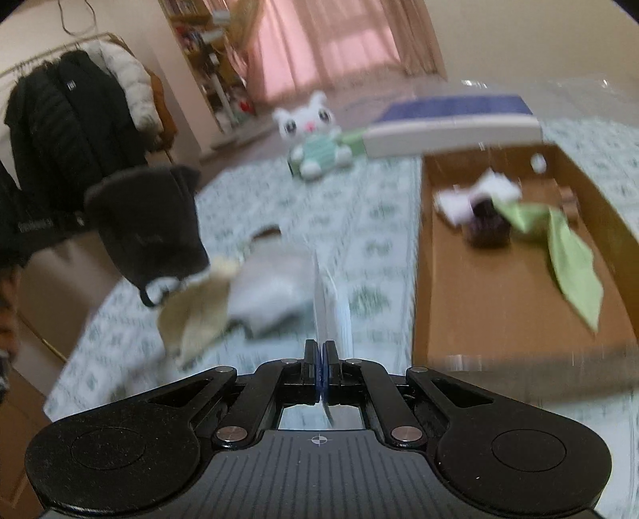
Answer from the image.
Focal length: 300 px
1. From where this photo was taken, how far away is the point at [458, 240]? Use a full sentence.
In this image, the depth of the point at [458, 240] is roughly 0.321 metres.
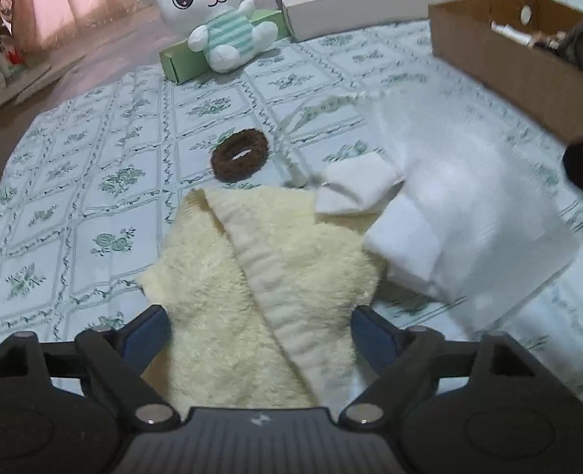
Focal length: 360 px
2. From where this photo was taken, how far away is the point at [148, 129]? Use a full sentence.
In this image, the depth of the point at [148, 129] is roughly 0.371 metres.
